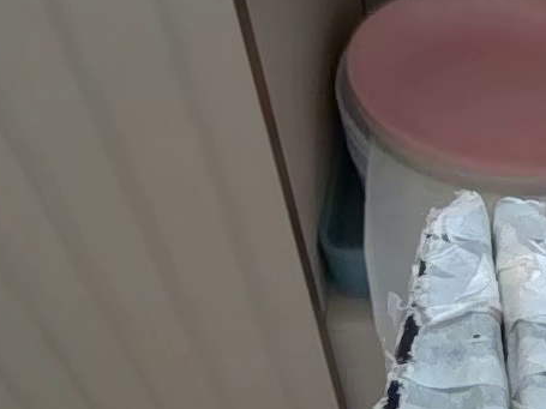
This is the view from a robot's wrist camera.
Out of the surface at [173, 114] and the surface at [373, 328], closest to the camera is the surface at [173, 114].
Out of the surface at [127, 89] and the surface at [528, 114], closest to the camera is the surface at [127, 89].
Out of the surface at [306, 286] and the surface at [40, 384], closest to the camera is the surface at [306, 286].
The surface at [394, 166] sits 44 centimetres from the camera.
The distance separating the surface at [306, 286] and the surface at [373, 328] is roughly 6 centimetres.
The real-world distance between the surface at [528, 114] and the surface at [40, 384] is approximately 34 centimetres.
